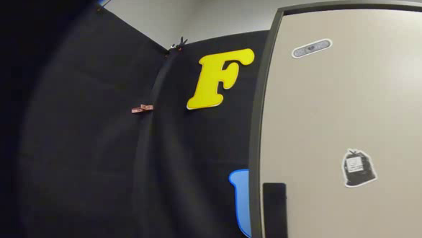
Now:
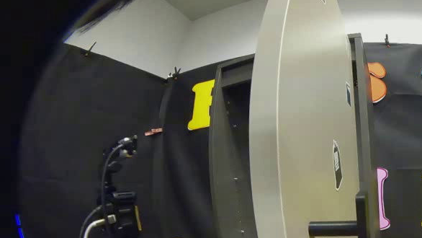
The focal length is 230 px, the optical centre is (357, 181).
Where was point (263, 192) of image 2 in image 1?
moved
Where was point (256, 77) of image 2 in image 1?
moved
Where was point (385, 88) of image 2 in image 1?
out of view
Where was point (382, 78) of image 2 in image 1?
out of view
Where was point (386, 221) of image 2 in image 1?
out of view
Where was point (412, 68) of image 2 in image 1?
out of view
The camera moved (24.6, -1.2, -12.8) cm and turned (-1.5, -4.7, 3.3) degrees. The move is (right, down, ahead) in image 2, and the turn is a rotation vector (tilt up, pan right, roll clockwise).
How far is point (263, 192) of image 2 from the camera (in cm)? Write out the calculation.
Match in image 1: it moved, so can't triangulate
Depth ≈ 9.6 cm
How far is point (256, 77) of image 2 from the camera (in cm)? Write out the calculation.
Match in image 1: it moved, so can't triangulate
Depth ≈ 9.4 cm
